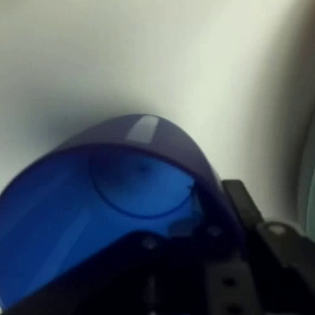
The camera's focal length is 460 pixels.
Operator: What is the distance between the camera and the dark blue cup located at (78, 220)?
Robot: 0.188 m from the camera.
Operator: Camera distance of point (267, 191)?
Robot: Roughly 0.254 m.
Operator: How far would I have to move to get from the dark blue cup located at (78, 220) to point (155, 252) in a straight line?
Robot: ~0.077 m
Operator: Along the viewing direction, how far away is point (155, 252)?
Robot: Looks like 0.118 m.
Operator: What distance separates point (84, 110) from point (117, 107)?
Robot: Around 0.014 m, point to point.
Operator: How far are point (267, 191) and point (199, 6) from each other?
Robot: Looks like 0.110 m.
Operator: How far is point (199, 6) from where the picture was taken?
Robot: 0.193 m, roughly.
